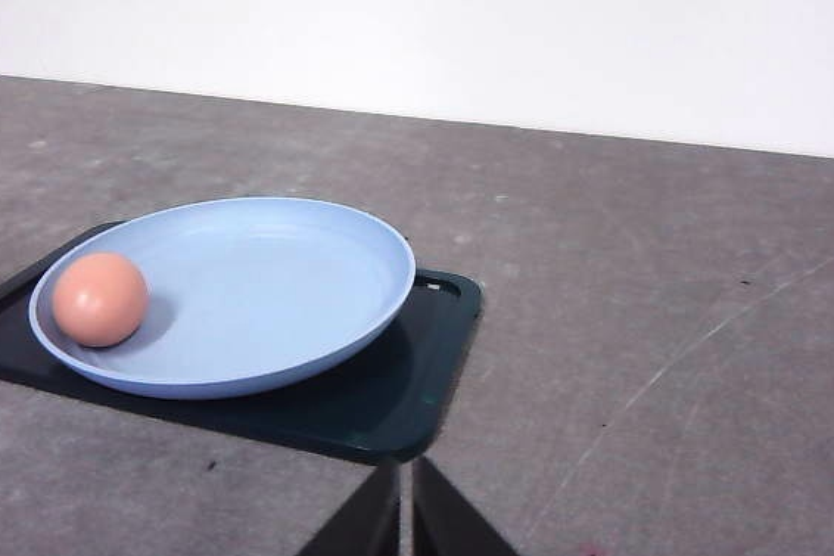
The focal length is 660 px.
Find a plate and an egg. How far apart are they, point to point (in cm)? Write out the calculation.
Plate: pixel (270, 289), depth ≈ 39.3 cm
Egg: pixel (100, 292), depth ≈ 32.4 cm
Gap across the image ≈ 6.8 cm
Depth gap = 39.3 - 32.4 = 6.9 cm
Straight-line distance = sqrt(gap across the image^2 + depth gap^2) = sqrt(6.8^2 + 6.9^2) = 9.7 cm
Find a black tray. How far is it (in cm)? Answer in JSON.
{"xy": [369, 410], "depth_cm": 31.3}
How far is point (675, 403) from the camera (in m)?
0.33
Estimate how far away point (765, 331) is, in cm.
39.0
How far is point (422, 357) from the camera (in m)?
0.35
